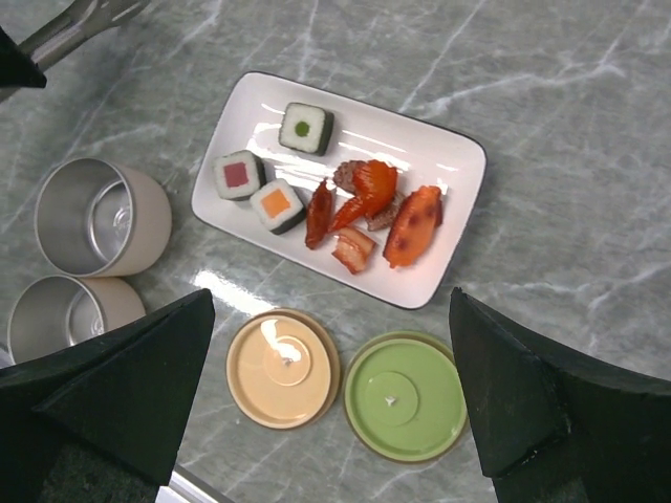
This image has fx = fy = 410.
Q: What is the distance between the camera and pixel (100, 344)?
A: 93 millimetres.
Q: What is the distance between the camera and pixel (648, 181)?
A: 334 millimetres.
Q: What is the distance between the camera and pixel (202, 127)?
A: 436 millimetres.
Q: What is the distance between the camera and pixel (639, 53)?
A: 341 millimetres.
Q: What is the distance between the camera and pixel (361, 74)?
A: 397 millimetres.
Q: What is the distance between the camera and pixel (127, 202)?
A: 450 millimetres.
